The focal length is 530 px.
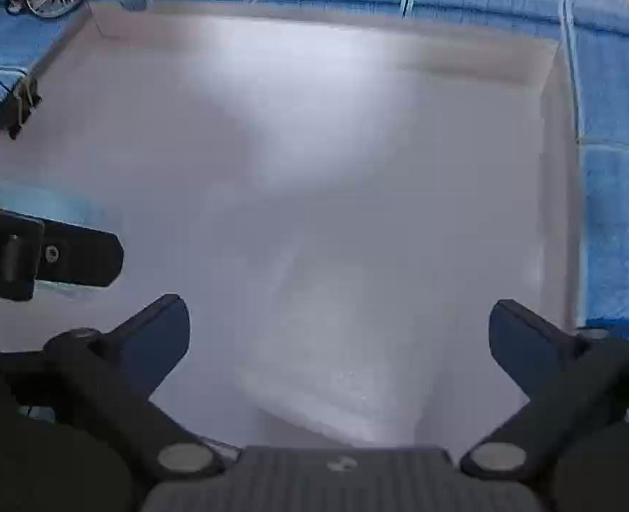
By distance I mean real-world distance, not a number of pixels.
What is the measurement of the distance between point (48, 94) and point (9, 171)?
58 millimetres

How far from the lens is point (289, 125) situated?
0.871 feet

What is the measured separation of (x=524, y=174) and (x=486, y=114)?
4.1cm

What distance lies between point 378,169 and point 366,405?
0.364 feet

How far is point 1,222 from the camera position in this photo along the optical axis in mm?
103

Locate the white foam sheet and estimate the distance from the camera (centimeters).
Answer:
(350,363), 20.6 centimeters

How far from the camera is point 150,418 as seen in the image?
0.224 ft

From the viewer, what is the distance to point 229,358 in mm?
213

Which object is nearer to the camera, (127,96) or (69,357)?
(69,357)

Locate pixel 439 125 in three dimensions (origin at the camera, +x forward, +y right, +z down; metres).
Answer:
(0.258, 0.062, -0.064)

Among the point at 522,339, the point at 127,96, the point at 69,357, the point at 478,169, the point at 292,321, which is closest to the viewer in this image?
the point at 69,357

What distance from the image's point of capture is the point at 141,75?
0.962 ft

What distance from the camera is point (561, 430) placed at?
0.208 feet

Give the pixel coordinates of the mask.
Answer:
[62,212]

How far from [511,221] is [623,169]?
0.075 m

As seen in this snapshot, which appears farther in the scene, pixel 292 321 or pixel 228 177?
pixel 228 177

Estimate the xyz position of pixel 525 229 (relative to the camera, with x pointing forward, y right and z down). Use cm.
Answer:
(22.6, 9.3, -1.0)

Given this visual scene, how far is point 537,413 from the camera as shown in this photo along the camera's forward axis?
6.8cm

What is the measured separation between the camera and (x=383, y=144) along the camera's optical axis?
0.256 meters
